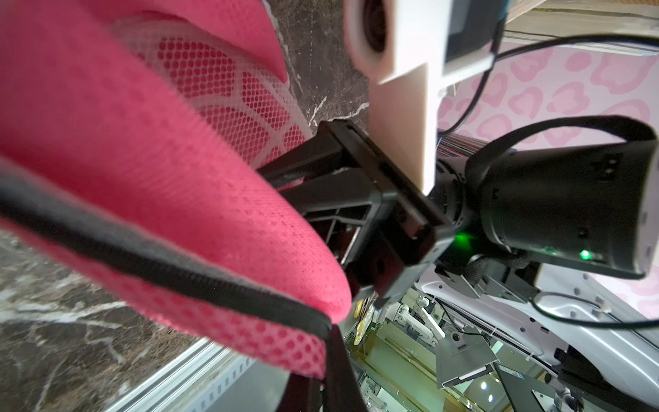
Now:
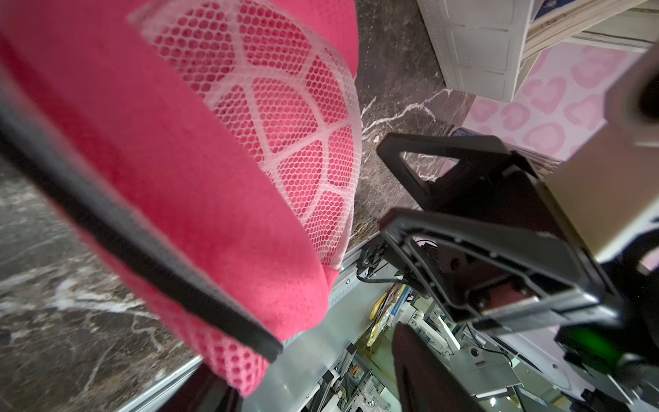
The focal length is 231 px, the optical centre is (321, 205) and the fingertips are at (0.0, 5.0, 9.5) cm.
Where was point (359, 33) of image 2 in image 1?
[299, 37]
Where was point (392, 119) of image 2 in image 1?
[346, 117]
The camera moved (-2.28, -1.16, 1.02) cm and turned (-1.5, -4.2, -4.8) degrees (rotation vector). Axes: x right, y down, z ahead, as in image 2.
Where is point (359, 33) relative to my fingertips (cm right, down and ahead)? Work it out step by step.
Same point in image 1: (299, 37)
Lens distortion: small
Without the rotation = (299, 37) rotated by (1.5, 4.2, 4.8) degrees = (330, 27)
Shift in x = 330 - 359 = -29 px
Pixels from centre = 330 - 321 = 9 px
Depth = (focal length × move right - pixels from centre × move ahead) / shift = (231 × (-2.28) - 9 × 1.02) / (-29) = (-526.68 - 9.18) / (-29) = -535.86 / (-29) = 18.5 cm
Right of the camera ≈ 3.0 cm
Down from the camera ≈ -13.0 cm
Offset = (right, down, depth) - fingertips = (3.0, -13.0, 18.5) - (0.0, 5.0, 9.5) = (3.0, -18.0, 9.0) cm
Between the fingers? no
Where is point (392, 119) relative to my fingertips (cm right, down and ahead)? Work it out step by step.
Same point in image 1: (346, 117)
Lens distortion: small
Without the rotation = (346, 117) rotated by (1.5, 4.2, 4.8) degrees = (371, 112)
Shift in x = 371 - 392 = -21 px
Pixels from centre = 371 - 321 = 50 px
Depth = (focal length × move right - pixels from centre × move ahead) / shift = (231 × (-2.28) - 50 × 1.02) / (-21) = (-526.68 - 51) / (-21) = -577.68 / (-21) = 27.5 cm
Right of the camera ≈ 8.4 cm
Down from the camera ≈ -9.7 cm
Offset = (right, down, depth) - fingertips = (8.4, -9.7, 27.5) - (0.0, 5.0, 9.5) = (8.4, -14.7, 18.0) cm
Between the fingers? no
